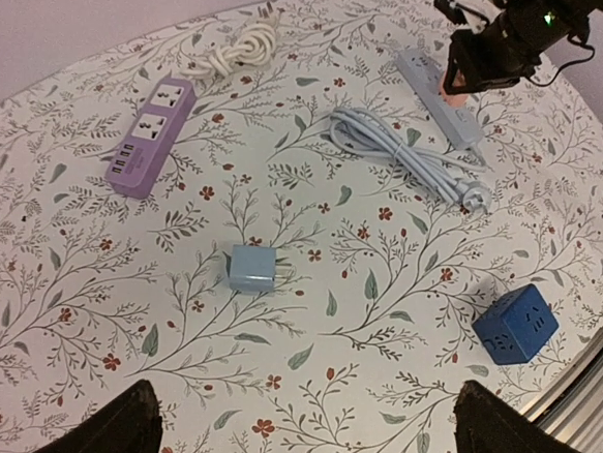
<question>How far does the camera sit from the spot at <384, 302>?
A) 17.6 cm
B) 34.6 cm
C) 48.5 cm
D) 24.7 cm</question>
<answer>B) 34.6 cm</answer>
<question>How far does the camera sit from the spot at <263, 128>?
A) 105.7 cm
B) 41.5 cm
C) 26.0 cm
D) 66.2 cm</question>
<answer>B) 41.5 cm</answer>
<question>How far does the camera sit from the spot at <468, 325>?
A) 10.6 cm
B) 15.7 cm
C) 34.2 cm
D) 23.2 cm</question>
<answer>C) 34.2 cm</answer>
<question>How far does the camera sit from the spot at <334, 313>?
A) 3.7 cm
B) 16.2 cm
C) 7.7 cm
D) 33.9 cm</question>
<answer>D) 33.9 cm</answer>
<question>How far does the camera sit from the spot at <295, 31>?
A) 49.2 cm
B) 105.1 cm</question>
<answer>A) 49.2 cm</answer>
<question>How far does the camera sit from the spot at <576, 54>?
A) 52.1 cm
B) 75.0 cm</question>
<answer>A) 52.1 cm</answer>
